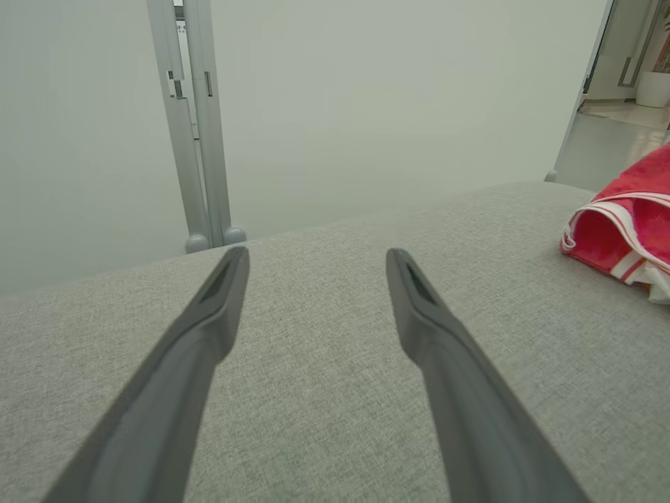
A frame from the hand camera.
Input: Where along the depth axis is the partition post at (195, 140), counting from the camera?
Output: approximately 51.2 cm
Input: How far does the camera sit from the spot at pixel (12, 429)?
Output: approximately 14.3 cm
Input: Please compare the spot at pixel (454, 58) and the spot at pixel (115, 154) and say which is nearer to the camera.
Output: the spot at pixel (115, 154)
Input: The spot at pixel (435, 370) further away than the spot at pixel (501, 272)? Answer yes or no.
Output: no
